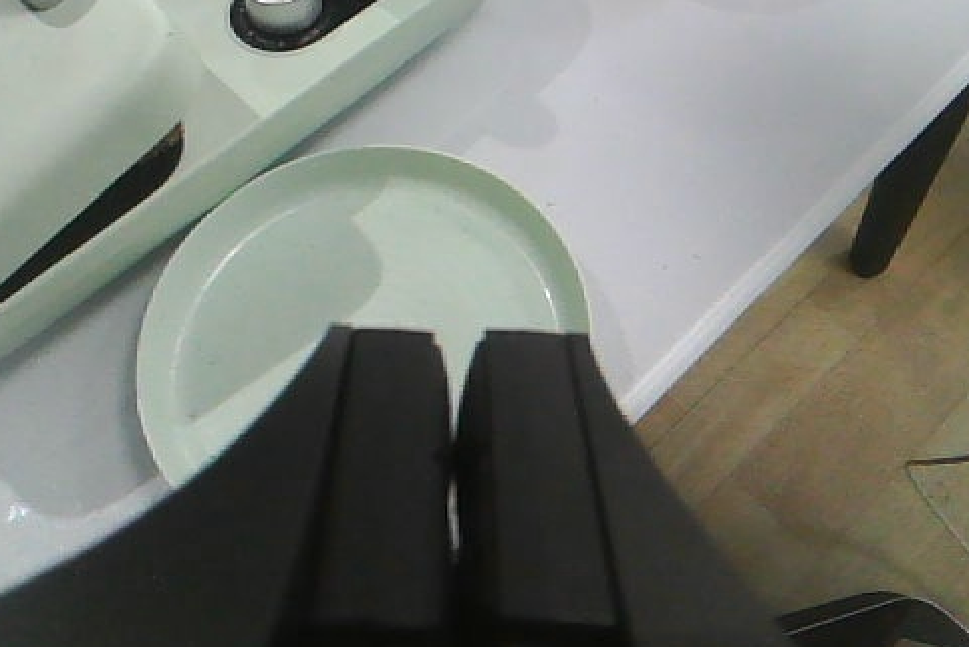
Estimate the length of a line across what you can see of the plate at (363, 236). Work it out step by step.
Real size ≈ 17.7 cm
Edges: (139, 349), (555, 233)
Size in the image = √((555 - 139)² + (349 - 233)²) = 432 px
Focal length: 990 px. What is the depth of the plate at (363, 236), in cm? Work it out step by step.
Distance = focal length · real size / size in the image = 990 · 17.7 / 432 = 40.6 cm
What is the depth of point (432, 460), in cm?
8.9
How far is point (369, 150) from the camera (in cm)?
44.3
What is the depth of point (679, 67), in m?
0.49
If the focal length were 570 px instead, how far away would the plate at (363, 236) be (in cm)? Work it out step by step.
Distance = focal length · real size / size in the image = 570 · 17.7 / 432 = 23.4 cm
